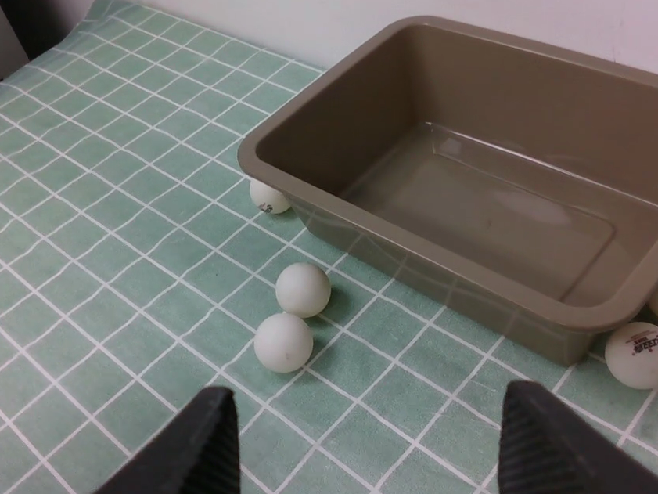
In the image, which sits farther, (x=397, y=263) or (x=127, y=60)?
(x=127, y=60)

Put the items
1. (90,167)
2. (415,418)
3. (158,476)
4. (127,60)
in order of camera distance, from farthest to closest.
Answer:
1. (127,60)
2. (90,167)
3. (415,418)
4. (158,476)

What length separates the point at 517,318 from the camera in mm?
432

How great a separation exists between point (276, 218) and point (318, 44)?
0.239 m

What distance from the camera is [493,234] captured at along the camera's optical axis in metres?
0.547

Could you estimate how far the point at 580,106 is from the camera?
21.17 inches

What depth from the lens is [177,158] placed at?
0.695 m

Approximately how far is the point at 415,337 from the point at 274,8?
43.2 cm

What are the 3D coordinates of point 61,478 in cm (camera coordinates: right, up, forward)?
(-17.4, -15.1, 46.8)

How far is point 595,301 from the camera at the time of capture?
1.592 feet

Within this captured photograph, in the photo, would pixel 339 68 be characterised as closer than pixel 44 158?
Yes

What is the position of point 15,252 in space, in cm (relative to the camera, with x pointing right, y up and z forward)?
(-27.7, -0.5, 63.6)

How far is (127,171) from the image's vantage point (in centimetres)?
69.4

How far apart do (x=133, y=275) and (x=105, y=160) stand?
17.6 cm

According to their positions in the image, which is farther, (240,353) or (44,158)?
(44,158)

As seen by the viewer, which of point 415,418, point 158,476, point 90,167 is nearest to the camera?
point 158,476

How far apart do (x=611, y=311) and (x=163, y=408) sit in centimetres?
29.8

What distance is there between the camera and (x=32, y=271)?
2.017 feet

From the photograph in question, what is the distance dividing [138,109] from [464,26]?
366 millimetres

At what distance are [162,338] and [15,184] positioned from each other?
28.3 centimetres

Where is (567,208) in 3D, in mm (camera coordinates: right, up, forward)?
(187, 30, 552)

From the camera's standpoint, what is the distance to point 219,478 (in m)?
0.102

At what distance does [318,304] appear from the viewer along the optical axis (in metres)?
0.508
